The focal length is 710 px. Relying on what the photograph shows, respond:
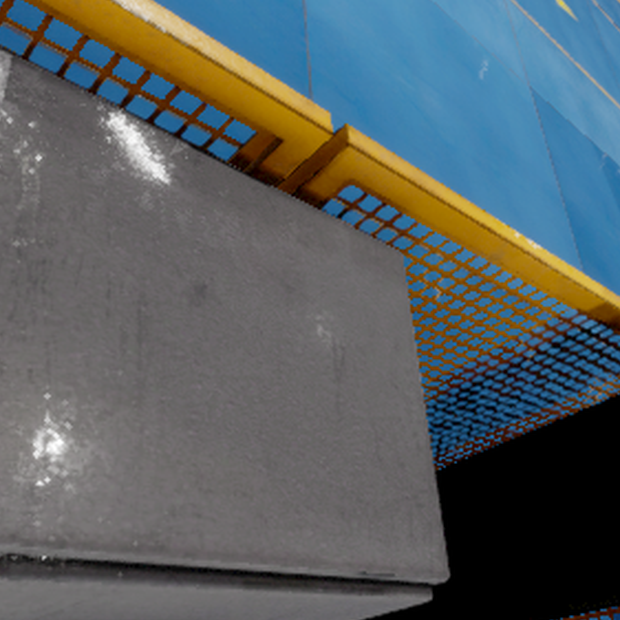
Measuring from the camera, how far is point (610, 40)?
14.4 meters

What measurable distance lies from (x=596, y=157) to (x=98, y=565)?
423 inches

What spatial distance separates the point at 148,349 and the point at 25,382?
5.9 inches

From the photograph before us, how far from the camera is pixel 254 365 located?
95cm

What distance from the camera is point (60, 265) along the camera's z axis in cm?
84

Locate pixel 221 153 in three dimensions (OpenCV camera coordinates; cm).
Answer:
(-52, -97, 464)

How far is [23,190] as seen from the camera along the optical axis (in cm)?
85

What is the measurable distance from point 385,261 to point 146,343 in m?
0.53

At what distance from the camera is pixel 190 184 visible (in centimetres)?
103

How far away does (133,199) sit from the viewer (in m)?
0.95

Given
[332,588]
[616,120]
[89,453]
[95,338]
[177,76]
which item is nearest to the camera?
[89,453]

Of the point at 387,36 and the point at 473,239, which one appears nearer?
the point at 473,239

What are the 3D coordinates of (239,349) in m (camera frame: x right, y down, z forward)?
(-0.09, 0.06, 0.95)

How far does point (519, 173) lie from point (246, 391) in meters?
7.53

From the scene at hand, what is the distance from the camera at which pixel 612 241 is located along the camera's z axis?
897 centimetres

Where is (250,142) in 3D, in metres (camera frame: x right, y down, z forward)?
(-0.10, -0.29, 1.28)

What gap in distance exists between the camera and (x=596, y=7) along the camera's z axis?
14977mm

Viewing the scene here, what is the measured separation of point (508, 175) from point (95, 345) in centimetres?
736

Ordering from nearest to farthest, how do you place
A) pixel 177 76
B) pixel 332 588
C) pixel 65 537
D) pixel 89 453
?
1. pixel 65 537
2. pixel 89 453
3. pixel 332 588
4. pixel 177 76

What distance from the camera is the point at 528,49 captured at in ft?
33.3

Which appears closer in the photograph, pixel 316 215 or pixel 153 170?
pixel 153 170

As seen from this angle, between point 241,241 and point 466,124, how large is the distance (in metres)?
6.90
